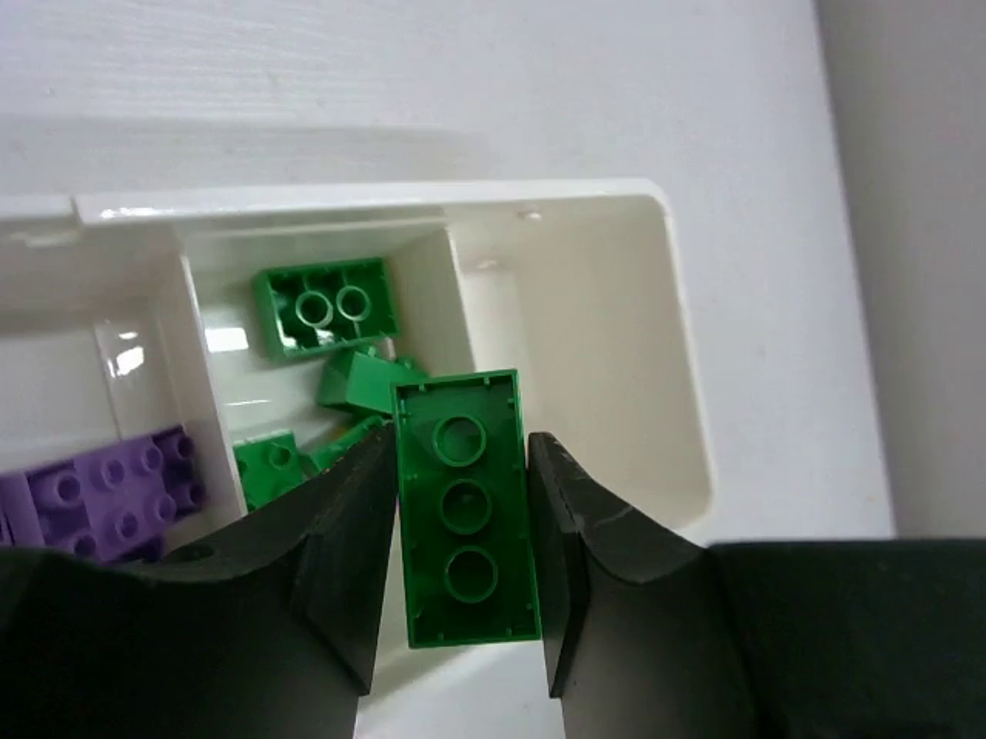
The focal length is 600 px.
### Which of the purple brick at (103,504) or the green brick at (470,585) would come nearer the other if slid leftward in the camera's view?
The green brick.

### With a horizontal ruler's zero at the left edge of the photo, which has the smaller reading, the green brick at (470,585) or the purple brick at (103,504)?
The purple brick.

